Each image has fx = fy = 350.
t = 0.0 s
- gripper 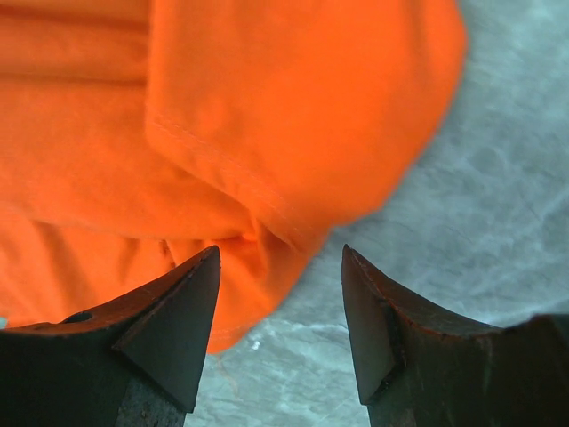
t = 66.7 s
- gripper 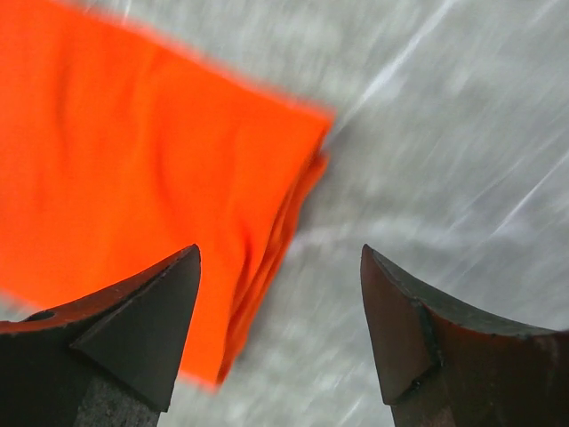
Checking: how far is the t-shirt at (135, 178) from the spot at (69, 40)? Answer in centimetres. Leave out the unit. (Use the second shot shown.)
10
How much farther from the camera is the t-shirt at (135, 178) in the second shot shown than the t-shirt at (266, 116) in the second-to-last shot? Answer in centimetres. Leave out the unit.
8
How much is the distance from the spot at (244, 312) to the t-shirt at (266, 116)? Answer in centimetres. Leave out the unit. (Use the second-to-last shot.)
10
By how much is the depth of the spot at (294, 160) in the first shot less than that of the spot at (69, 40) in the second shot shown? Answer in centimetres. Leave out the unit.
7
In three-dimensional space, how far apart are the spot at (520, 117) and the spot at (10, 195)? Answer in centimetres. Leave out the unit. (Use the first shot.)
25
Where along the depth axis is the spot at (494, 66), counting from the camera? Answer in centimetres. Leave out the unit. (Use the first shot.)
15
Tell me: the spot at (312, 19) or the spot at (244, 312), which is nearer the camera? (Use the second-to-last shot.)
spot at (312, 19)
